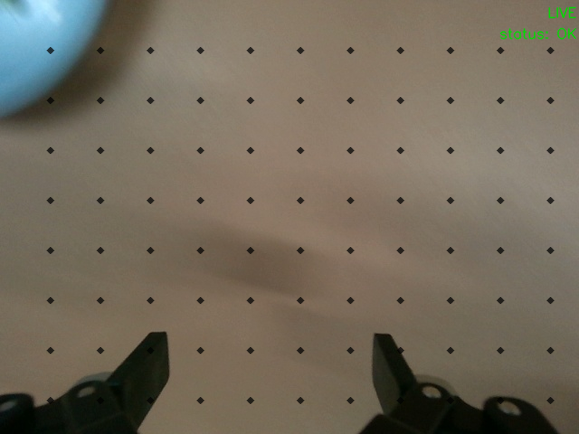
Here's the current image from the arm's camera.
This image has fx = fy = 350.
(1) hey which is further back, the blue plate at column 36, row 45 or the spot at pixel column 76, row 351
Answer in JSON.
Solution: {"result": "spot at pixel column 76, row 351"}
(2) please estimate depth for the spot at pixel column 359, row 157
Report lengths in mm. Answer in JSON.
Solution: {"result_mm": 198}
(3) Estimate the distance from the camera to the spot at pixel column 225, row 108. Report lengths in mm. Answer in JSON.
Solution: {"result_mm": 196}
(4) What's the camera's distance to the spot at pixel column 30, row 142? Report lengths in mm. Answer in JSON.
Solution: {"result_mm": 205}
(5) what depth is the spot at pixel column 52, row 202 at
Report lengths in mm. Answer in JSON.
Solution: {"result_mm": 213}
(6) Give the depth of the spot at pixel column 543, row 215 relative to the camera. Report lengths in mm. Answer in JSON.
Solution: {"result_mm": 199}
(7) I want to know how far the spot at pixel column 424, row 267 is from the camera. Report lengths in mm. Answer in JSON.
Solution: {"result_mm": 210}
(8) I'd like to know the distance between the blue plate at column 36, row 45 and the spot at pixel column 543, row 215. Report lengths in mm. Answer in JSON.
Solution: {"result_mm": 291}
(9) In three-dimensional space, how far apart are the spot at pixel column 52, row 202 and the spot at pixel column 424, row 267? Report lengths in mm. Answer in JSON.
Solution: {"result_mm": 230}
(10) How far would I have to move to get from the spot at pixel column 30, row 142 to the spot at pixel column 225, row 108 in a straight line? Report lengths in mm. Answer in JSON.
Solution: {"result_mm": 119}
